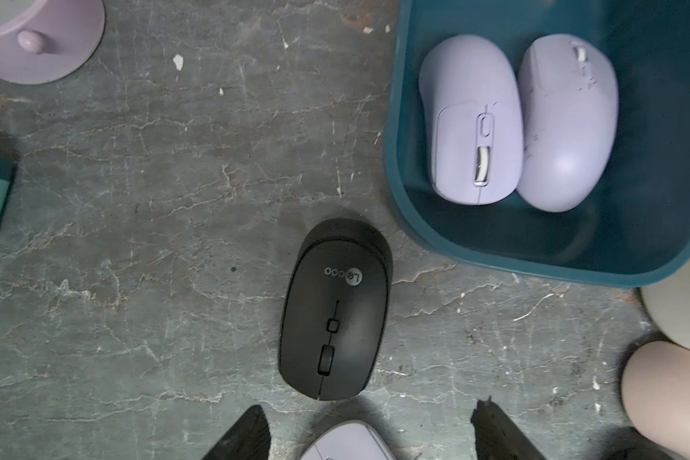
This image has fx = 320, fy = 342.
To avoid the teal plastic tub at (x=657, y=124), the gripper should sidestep left.
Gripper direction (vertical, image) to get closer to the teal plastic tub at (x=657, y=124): up.
